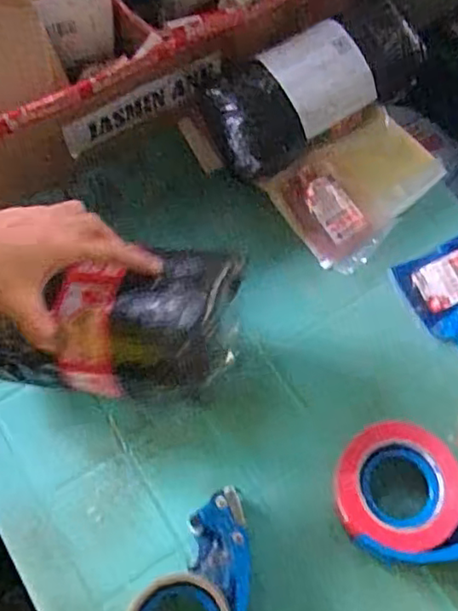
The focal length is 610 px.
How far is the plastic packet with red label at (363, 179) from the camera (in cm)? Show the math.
Opposite edges: (296, 234), (417, 140)
Real size ≈ 17.8 cm
Size in pixels = √((417 − 296)² + (234 − 140)²) = 153 px
Distance from the camera = focal length × real size ÷ size in pixels = 610 × 17.8 ÷ 153 = 71.0 cm
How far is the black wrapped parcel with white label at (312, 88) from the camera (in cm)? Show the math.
Opposite edges: (214, 145), (408, 21)
Real size ≈ 25.6 cm
Size in pixels = √((408 − 214)² + (145 − 21)²) = 230 px
Distance from the camera = focal length × real size ÷ size in pixels = 610 × 25.6 ÷ 230 = 67.9 cm
